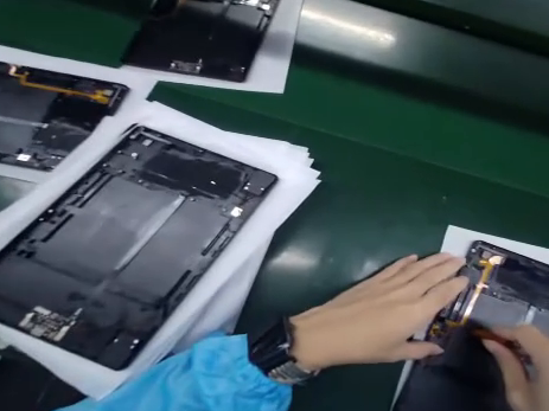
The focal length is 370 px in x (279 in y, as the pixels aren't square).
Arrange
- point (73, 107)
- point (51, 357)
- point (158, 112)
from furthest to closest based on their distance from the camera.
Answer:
point (73, 107), point (158, 112), point (51, 357)

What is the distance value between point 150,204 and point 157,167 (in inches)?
1.92

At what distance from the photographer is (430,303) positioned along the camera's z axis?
0.30 metres

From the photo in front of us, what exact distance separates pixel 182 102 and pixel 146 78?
0.215 feet

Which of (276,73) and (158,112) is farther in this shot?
(276,73)

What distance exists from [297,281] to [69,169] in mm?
254

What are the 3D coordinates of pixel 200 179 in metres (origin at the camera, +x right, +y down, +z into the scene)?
(-0.065, -0.032, 0.366)

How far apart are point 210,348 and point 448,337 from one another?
22.1 cm

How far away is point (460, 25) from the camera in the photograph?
49.5cm

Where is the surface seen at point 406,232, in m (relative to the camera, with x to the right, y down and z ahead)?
(0.143, 0.039, 0.380)

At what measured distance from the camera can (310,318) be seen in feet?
1.00

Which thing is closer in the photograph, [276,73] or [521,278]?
[521,278]

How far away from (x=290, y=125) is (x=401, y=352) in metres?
0.33

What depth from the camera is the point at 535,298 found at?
13.37 inches

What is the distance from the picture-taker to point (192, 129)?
1.269ft

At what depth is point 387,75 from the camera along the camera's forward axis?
0.46 meters

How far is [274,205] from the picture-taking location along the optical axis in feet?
1.15

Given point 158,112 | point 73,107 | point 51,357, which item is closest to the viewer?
point 51,357

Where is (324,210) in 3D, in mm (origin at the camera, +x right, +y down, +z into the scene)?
(56, 8, 405)

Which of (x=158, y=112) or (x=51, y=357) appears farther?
(x=158, y=112)

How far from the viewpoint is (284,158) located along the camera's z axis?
0.37 meters

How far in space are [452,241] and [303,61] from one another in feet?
1.19

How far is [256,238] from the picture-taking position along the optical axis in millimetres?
343
